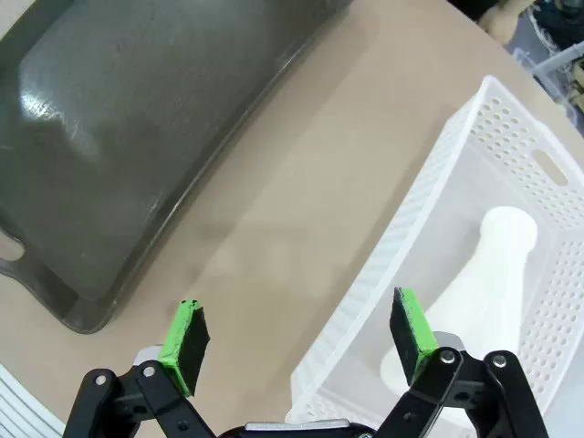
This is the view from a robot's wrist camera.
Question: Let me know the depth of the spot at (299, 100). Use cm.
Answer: 26.3

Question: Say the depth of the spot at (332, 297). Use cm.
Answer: 25.4

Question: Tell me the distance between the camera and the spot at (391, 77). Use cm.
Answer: 27.7

